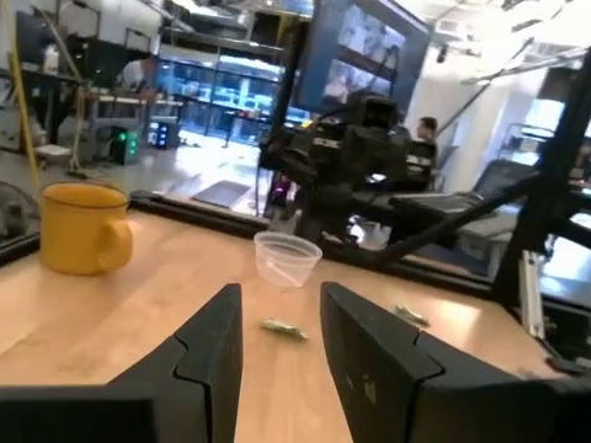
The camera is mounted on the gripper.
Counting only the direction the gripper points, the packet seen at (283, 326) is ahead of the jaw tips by 12.2 inches.
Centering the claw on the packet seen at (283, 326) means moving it 1.5 inches right and 8.7 inches down.
